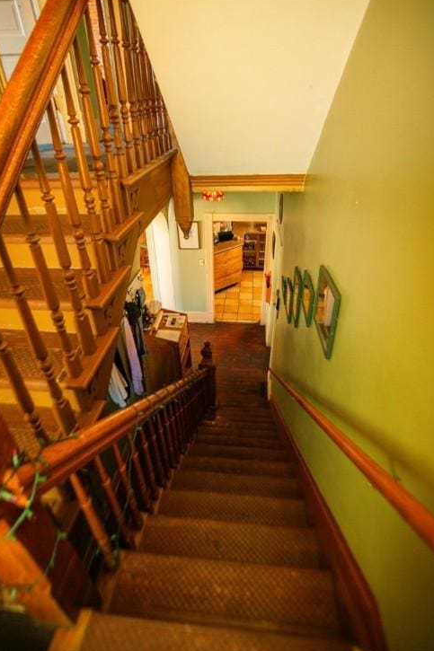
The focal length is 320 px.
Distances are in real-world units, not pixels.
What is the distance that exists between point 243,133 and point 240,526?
2.17m

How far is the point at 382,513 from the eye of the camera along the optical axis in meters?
1.01

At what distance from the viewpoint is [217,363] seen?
18.7 ft

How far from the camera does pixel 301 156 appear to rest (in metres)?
2.16

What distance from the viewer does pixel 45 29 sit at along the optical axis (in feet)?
3.41

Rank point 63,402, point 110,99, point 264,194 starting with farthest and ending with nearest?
point 264,194 → point 110,99 → point 63,402

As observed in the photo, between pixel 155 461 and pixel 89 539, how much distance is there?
2.00 ft

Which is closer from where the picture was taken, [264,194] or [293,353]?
[293,353]

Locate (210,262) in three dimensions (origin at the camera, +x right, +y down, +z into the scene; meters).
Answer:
(-0.13, -1.22, 6.27)

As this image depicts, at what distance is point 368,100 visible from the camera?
113 cm

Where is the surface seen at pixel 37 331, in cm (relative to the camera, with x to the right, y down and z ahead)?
(-61, 2, 110)

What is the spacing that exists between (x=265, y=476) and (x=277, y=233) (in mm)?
3402

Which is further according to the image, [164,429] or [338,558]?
[164,429]

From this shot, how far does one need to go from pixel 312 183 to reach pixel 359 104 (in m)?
0.91

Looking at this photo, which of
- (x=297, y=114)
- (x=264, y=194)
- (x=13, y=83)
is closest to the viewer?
(x=13, y=83)

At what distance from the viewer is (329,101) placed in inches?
64.8

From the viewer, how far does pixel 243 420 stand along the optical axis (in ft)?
12.9

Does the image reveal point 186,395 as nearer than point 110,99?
No

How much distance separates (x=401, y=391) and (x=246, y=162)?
197 cm

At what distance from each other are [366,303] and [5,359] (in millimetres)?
1179

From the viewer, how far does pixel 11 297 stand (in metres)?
1.59

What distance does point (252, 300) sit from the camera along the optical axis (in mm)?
7539

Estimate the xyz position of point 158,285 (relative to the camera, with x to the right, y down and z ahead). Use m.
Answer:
(-1.20, -0.81, 6.60)
